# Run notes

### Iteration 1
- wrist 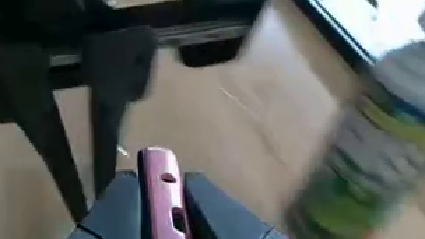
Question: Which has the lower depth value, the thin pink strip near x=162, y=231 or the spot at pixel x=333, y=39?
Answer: The thin pink strip near x=162, y=231

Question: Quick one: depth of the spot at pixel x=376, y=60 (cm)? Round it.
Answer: 30 cm


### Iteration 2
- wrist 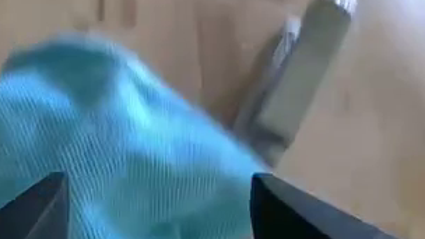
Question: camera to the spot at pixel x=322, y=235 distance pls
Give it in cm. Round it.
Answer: 8 cm

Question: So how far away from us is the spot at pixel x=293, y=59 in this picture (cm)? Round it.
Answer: 29 cm

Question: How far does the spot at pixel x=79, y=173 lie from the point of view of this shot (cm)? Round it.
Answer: 18 cm


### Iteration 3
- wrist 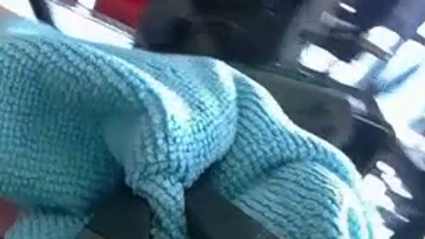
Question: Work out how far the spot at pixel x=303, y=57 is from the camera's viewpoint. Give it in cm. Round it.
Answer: 18 cm


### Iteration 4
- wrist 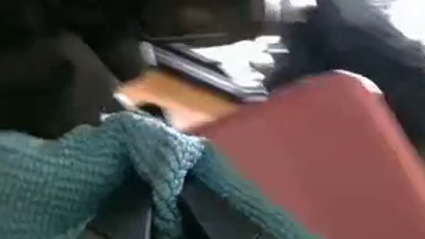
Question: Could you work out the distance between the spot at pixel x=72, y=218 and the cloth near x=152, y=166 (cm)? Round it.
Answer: 2 cm

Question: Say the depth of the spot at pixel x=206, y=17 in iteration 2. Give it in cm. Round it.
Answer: 34 cm

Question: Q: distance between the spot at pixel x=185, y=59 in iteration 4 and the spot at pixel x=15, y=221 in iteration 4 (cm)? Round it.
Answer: 58 cm

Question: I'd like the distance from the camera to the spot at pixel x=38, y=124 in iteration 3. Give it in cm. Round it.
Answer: 9 cm

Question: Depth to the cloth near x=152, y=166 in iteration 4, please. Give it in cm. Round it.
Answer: 9 cm

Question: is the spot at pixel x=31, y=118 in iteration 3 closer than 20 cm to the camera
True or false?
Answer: True

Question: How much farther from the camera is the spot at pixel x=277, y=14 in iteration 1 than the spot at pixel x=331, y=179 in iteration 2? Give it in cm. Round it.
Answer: 37 cm

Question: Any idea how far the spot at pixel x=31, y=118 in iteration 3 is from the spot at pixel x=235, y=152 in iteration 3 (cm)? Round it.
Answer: 5 cm

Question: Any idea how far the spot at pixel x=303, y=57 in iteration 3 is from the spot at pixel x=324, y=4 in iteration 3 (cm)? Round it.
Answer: 2 cm

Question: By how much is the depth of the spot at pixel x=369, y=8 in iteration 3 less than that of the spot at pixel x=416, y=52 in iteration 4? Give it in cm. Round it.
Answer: 100 cm

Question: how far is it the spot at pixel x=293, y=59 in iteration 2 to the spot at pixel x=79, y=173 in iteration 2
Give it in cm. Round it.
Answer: 16 cm

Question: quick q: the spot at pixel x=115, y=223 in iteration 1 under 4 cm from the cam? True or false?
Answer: False

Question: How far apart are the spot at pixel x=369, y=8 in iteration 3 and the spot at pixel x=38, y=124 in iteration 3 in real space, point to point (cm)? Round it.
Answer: 14 cm

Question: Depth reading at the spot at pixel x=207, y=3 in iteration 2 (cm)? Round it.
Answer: 35 cm

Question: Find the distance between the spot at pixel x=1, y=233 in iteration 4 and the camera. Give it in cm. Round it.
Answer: 9 cm

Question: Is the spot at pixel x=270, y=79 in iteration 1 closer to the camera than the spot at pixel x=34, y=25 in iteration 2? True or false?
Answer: False

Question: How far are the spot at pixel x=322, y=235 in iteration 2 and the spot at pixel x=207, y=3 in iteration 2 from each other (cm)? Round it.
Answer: 29 cm

